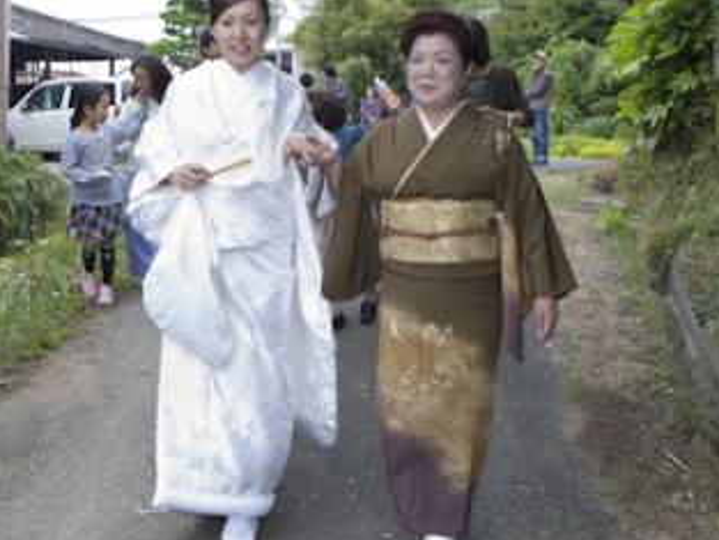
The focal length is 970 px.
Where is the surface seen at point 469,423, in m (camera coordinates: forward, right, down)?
(3.49, 0.37, 0.53)

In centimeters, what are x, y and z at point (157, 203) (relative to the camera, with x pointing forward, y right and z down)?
(360, -76, -25)

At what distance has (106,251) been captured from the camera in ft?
23.1

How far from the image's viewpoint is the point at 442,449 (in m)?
3.50

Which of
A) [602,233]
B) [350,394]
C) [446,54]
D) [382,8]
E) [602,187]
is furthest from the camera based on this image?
[382,8]

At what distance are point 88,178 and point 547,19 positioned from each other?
23958 mm

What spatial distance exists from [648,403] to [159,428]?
2.66 meters

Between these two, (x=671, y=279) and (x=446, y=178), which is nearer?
(x=446, y=178)

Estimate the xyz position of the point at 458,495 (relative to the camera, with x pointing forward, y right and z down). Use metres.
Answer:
(3.50, 0.33, 0.77)

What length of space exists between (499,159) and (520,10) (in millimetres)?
27340

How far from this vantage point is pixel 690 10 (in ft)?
32.6

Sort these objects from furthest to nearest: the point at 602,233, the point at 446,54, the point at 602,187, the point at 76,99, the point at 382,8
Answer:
the point at 382,8, the point at 602,187, the point at 602,233, the point at 76,99, the point at 446,54

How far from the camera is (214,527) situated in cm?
375

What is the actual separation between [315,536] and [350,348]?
8.19 feet

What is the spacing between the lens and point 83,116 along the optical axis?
22.2ft

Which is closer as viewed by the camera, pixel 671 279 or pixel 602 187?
pixel 671 279

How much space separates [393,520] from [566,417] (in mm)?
1476

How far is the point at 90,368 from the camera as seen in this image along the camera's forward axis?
5.58 m

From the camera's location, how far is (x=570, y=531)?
3.79 m

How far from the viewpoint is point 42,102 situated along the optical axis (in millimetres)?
18565

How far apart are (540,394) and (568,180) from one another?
8.68 metres

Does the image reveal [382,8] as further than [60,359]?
Yes

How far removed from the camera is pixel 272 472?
3571 mm
